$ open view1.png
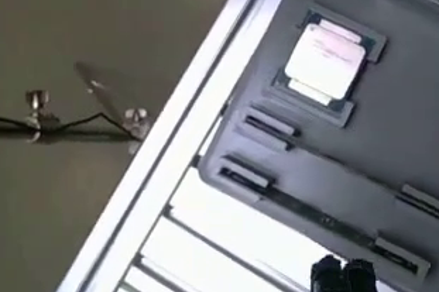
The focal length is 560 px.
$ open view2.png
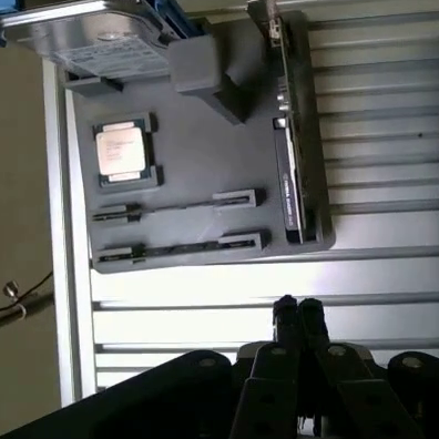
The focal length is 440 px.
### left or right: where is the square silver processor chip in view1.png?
right

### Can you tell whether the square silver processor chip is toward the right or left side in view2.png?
left

